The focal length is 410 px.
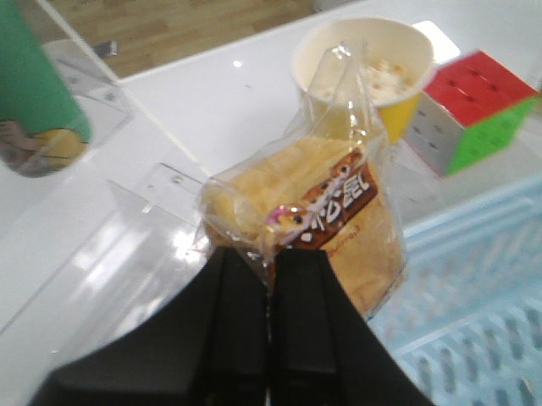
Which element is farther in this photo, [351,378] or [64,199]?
[64,199]

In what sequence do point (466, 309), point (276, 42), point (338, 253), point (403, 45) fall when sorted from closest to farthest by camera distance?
point (338, 253), point (403, 45), point (466, 309), point (276, 42)

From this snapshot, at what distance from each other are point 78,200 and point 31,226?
62mm

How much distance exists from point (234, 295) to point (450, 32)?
0.638 metres

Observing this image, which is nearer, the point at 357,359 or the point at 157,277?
the point at 357,359

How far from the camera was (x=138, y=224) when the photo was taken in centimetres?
50.1

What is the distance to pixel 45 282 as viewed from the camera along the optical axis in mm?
471

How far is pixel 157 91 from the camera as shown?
633 mm

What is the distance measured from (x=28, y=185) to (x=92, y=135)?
31.2 centimetres

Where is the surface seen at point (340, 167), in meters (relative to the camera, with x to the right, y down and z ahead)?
(0.022, -0.005, 0.132)

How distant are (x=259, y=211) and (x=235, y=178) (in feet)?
0.062

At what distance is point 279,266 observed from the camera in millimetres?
104

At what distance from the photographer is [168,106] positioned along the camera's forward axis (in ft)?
2.005

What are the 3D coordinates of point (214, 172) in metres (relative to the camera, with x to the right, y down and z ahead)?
(-0.073, -0.014, 0.529)

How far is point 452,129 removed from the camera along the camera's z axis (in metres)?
0.419

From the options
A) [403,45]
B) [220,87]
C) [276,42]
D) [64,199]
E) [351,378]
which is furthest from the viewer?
[276,42]

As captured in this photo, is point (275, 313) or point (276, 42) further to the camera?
point (276, 42)

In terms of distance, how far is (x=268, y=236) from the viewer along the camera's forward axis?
10.8 centimetres

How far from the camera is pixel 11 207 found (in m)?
0.540

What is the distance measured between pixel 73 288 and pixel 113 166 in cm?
16.8

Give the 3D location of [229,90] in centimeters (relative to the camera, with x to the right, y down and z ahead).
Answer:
(-6.3, -14.0, 61.6)

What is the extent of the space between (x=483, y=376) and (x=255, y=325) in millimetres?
356

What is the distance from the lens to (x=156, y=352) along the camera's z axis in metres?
0.069
